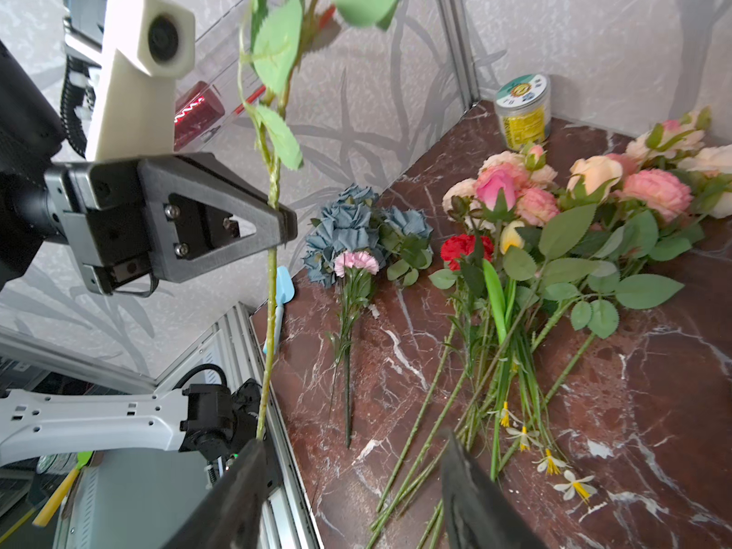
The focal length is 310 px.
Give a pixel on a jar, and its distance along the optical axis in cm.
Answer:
[522,110], 52.8 cm

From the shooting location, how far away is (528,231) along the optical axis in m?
0.41

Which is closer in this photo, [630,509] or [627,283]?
[630,509]

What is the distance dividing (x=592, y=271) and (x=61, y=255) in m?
0.81

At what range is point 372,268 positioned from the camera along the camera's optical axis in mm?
537

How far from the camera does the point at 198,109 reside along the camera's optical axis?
44.2 cm

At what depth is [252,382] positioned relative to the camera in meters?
0.58

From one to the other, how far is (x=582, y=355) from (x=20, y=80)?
54.3 centimetres

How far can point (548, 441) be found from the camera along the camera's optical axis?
1.148 ft

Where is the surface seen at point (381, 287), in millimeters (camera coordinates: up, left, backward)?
(-22, -27, -576)

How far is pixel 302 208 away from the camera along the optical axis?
71.1 cm

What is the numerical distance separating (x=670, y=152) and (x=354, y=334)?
49.3 cm

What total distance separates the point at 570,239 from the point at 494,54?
1.489 feet

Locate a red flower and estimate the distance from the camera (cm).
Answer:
[462,248], 44.0 cm

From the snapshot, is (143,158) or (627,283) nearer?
(143,158)

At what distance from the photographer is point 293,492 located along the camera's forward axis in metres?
0.46

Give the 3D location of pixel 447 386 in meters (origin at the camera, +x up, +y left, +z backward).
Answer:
(-0.147, -0.113, -0.436)

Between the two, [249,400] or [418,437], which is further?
[249,400]

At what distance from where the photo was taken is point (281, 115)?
0.14 m
